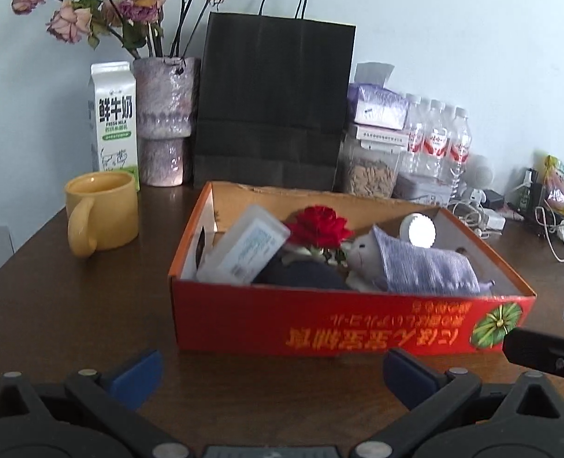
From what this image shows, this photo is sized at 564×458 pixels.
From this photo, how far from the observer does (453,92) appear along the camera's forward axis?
0.67 metres

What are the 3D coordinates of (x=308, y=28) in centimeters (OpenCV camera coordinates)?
(4.7, -34.8, 52.6)

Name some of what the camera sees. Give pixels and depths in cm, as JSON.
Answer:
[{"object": "yellow mug", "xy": [101, 214], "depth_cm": 36.7}, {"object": "milk carton", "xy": [113, 119], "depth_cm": 50.2}, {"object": "dark pouch", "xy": [299, 276], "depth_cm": 29.8}, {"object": "white packet", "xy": [248, 246], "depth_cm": 28.9}, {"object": "red cardboard box", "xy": [350, 323], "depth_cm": 25.2}, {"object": "white round cap", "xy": [417, 230], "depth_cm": 35.5}]

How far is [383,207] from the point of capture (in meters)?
0.46

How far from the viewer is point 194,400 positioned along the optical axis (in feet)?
0.72

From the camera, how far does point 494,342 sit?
281 millimetres

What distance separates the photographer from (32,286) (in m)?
0.31

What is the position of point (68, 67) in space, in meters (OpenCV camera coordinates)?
(-0.456, -0.368, 0.592)

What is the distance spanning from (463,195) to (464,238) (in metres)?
0.40

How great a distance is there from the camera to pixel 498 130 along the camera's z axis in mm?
711

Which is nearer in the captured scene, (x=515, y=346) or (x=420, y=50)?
(x=515, y=346)

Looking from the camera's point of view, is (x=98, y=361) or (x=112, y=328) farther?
(x=112, y=328)

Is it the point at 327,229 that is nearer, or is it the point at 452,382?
the point at 452,382

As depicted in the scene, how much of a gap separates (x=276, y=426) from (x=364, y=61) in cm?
67.2

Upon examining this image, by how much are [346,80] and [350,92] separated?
0.98 inches

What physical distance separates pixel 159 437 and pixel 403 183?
0.66m

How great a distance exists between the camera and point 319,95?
22.29 inches

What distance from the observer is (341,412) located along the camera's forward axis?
0.724 feet
